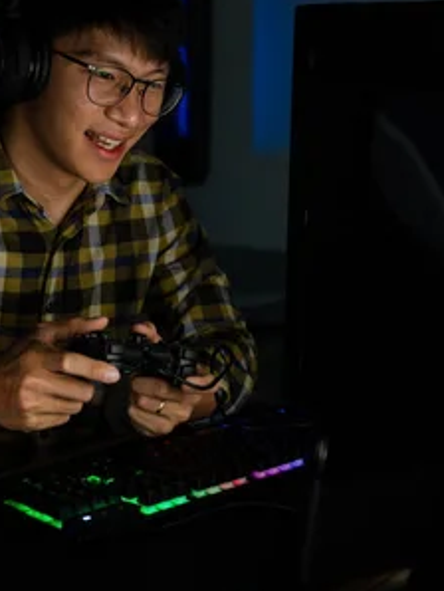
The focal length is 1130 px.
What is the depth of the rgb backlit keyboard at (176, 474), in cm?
108.5
